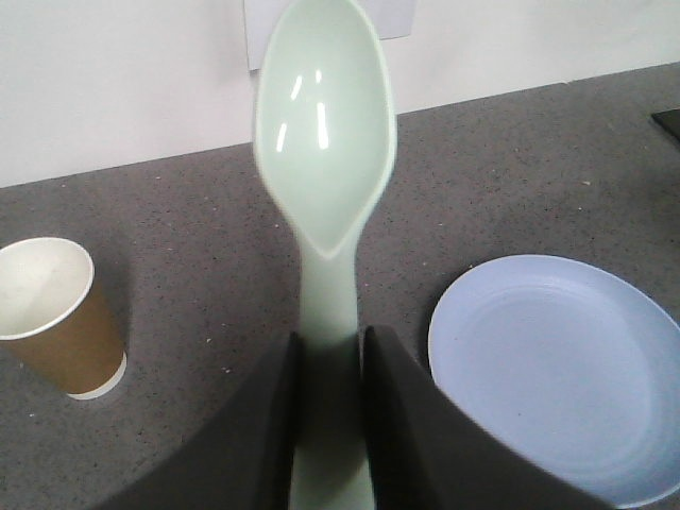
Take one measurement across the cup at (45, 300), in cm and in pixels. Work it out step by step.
Real size: about 14.3 cm
Opposite edges: (23, 241), (82, 399)
Size in pixels = sqrt((82 - 23)^2 + (399 - 241)^2) = 169 px
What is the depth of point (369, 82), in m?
0.140
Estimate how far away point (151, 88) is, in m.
0.591
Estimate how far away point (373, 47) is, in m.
0.142
